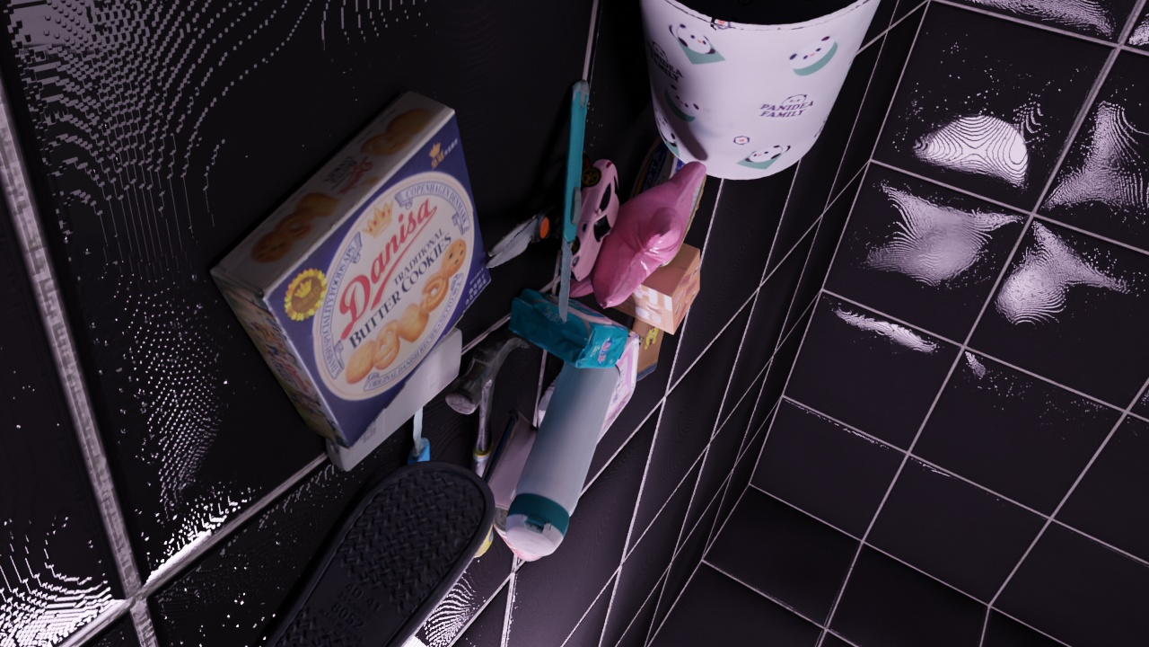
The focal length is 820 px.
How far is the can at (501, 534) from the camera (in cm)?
104.1
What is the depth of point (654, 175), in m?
0.92
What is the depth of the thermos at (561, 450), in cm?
87.7
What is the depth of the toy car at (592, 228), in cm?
79.2
